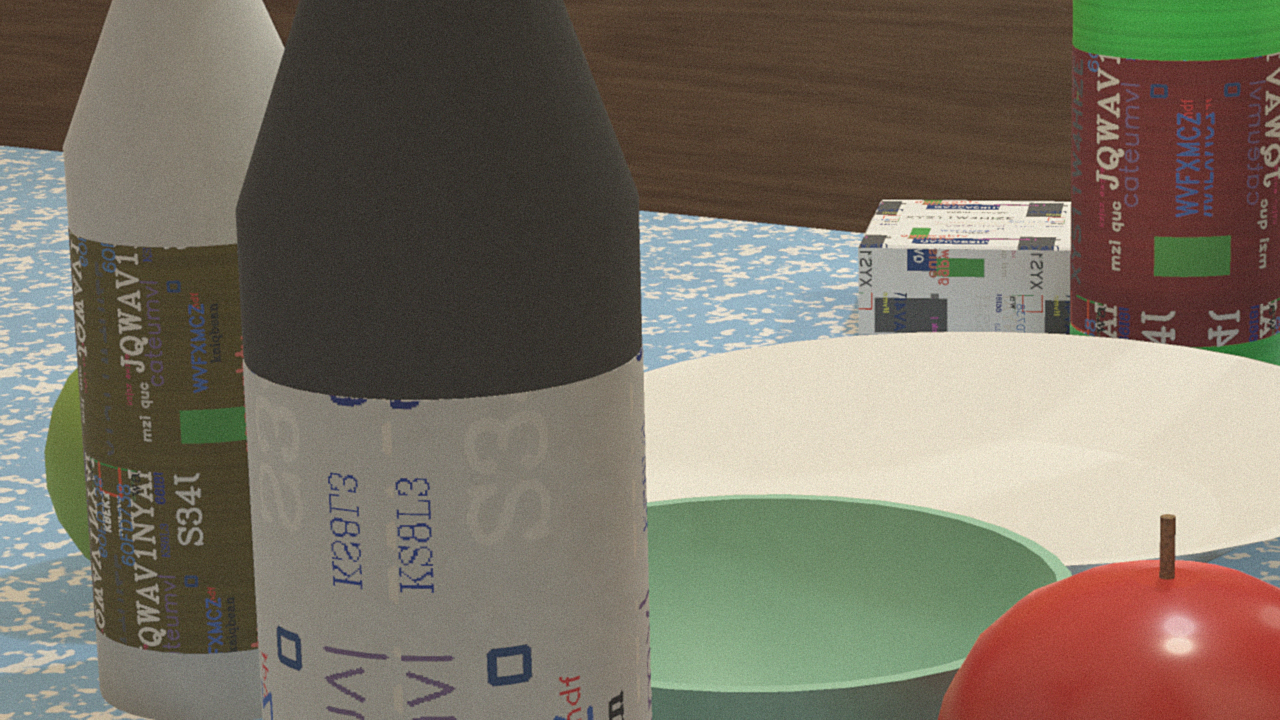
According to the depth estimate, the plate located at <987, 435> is 84.3 centimeters from the camera.
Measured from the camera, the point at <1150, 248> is 88.1 centimeters away.
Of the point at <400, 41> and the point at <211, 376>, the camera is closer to the point at <400, 41>.
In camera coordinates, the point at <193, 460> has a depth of 65.0 centimeters.
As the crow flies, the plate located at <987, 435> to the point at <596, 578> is 37.8 centimeters.
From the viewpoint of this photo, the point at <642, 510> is 49.0 centimeters away.
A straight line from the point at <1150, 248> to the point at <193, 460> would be 32.9 centimeters long.
